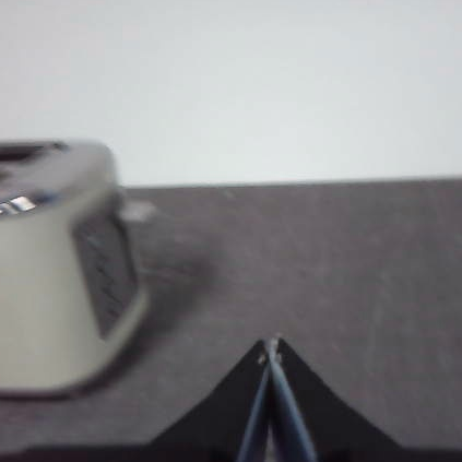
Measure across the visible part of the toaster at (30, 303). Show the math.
Physical size ≈ 21.1 cm
Endpoints: (30, 141), (30, 394)
Apparent size = 394 − 141 = 253 px
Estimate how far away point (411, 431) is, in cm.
35.6
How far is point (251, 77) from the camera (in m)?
0.73
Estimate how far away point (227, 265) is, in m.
0.59
